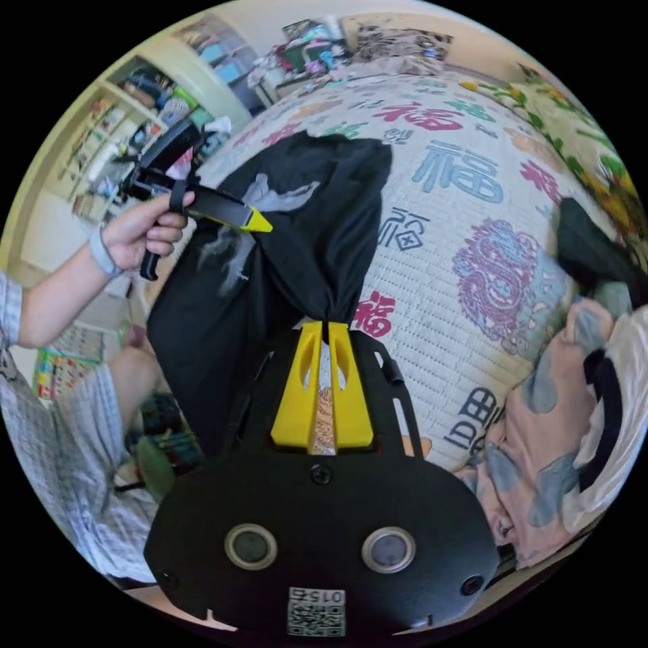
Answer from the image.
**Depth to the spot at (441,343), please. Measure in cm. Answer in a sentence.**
The distance between the camera and the spot at (441,343) comes out to 16.4 cm.

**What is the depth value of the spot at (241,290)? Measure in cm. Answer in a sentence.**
Looking through the camera, the spot at (241,290) is about 26.4 cm away.

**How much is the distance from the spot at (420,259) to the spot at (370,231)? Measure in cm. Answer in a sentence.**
The straight-line distance between the spot at (420,259) and the spot at (370,231) is 6.6 cm.

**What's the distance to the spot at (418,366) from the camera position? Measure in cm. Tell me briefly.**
The spot at (418,366) sits 16.9 cm from the camera.

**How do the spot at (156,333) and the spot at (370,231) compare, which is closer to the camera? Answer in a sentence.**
When the spot at (156,333) and the spot at (370,231) are compared by distance to the camera, the closer is the spot at (370,231).

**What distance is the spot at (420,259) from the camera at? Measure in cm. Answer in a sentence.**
From the viewpoint of this photo, the spot at (420,259) is 18.3 cm away.

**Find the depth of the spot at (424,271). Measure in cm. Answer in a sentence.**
The distance between the camera and the spot at (424,271) comes out to 17.9 cm.

